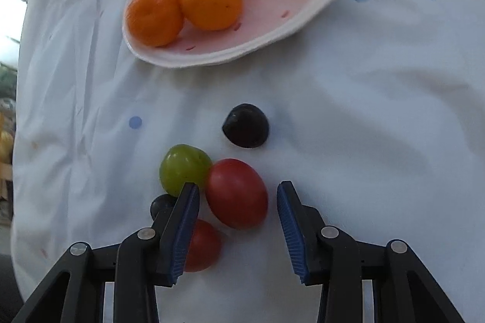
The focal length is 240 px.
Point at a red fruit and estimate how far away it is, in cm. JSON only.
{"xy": [235, 191], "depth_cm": 11.0}
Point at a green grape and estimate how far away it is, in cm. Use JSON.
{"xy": [184, 163], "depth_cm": 12.8}
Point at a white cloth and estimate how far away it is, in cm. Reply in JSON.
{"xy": [392, 102], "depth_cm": 10.4}
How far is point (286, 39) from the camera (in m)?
0.137
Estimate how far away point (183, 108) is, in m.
0.157
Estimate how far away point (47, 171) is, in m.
0.186
